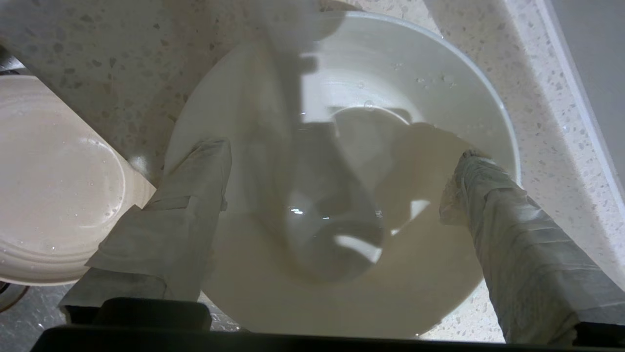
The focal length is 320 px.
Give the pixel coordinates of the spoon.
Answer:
(312, 195)

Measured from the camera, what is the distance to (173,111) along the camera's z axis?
0.140 m

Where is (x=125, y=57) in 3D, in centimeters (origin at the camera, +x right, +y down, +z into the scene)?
(-7.9, -5.1, 13.1)

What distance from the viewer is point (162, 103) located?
13.9 cm

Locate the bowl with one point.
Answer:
(415, 98)

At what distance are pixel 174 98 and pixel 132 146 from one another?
29mm

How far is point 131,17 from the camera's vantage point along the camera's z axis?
128 mm

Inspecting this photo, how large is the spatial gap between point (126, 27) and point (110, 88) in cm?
2.6

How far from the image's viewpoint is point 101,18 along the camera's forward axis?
12.6 centimetres

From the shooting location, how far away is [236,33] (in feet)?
0.458

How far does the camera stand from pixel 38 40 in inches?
4.82

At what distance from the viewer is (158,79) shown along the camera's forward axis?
136 millimetres

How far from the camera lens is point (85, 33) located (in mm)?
126

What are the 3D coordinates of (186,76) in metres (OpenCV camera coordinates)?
(-0.057, -0.045, 0.138)

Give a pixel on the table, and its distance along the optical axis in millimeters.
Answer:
(98, 49), 128 millimeters
